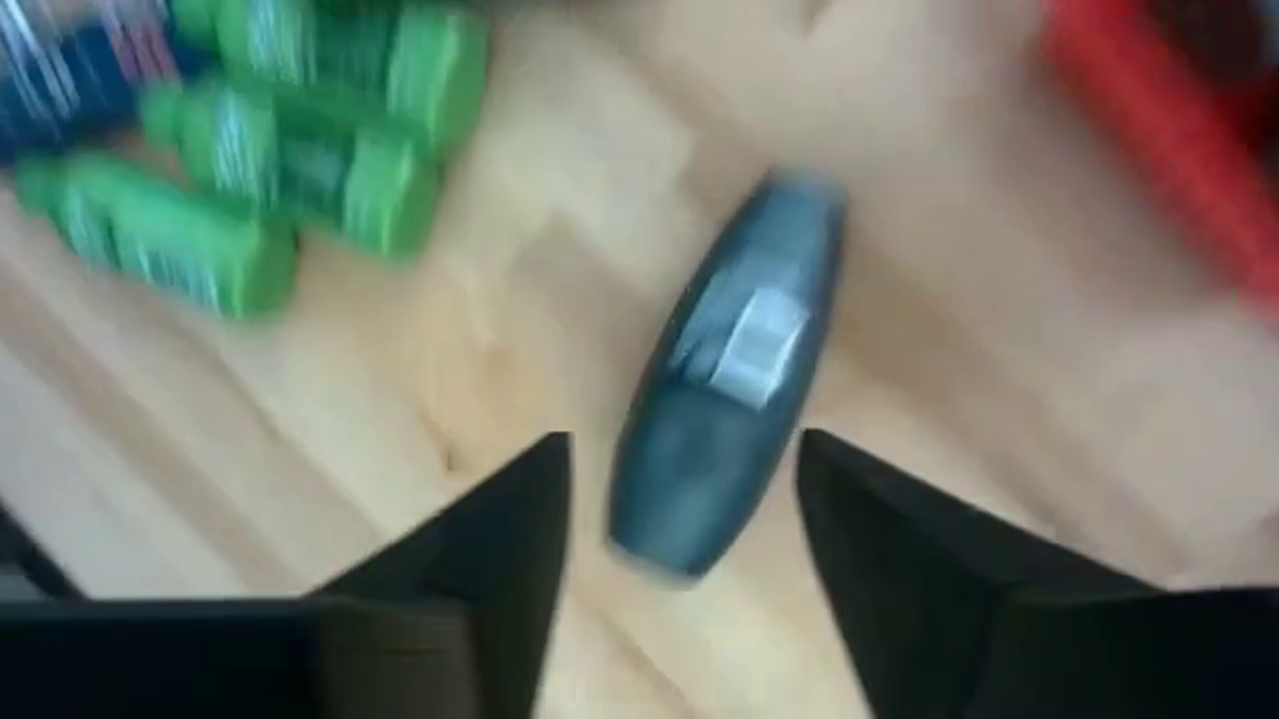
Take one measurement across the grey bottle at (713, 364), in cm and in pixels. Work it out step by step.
Physical size: about 4.2 cm
Opposite edges: (657, 340), (804, 403)
Size in pixels = sqrt((804 - 657)^2 + (403 - 340)^2) = 160 px
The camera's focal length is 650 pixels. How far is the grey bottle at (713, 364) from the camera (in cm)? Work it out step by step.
Depth = focal length * physical size / size in pixels = 650 * 4.2 / 160 = 17.1 cm
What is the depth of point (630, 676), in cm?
22.8
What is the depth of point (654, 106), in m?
0.191
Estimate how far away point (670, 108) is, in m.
0.190
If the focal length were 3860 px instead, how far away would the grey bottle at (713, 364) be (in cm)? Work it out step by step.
Depth = focal length * physical size / size in pixels = 3860 * 4.2 / 160 = 101.3 cm
